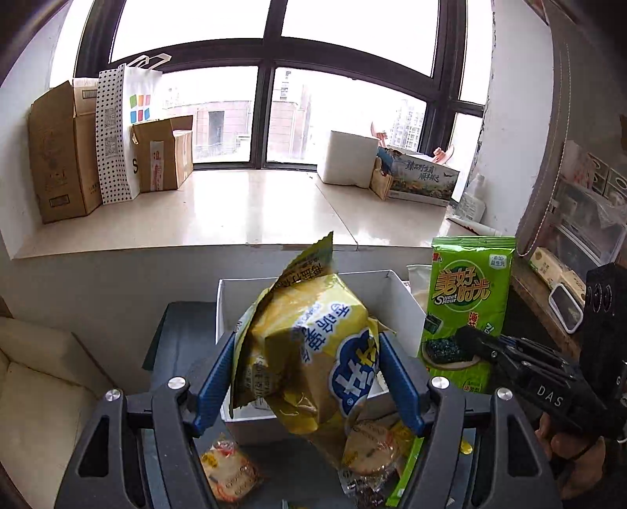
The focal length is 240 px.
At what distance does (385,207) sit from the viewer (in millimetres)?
652

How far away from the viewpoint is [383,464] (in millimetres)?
217

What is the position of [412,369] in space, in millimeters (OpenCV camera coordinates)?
(40, 39, 83)

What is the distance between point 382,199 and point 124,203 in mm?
765

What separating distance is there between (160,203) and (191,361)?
0.41m

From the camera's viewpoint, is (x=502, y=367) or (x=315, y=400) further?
(x=502, y=367)

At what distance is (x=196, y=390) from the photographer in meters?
0.07

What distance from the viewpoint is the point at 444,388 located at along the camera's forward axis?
0.227 feet

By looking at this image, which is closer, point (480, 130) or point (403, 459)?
point (403, 459)

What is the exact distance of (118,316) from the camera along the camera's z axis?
42.4 centimetres

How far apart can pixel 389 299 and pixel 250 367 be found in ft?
1.21

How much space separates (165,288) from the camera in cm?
41.2

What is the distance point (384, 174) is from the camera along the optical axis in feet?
2.19

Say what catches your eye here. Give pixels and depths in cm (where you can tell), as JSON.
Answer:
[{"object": "paper bag", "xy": [125, 129], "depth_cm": 41.3}, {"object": "cream sofa", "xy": [35, 392]}, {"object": "white box", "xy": [396, 292], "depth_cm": 39.8}, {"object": "yellow snack bag", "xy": [314, 345], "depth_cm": 8.5}]

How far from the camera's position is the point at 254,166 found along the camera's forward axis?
827 millimetres

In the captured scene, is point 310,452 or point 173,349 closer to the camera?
point 310,452

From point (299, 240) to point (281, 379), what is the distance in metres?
0.35

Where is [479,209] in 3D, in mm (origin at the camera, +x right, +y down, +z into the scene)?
(570, -209, 644)
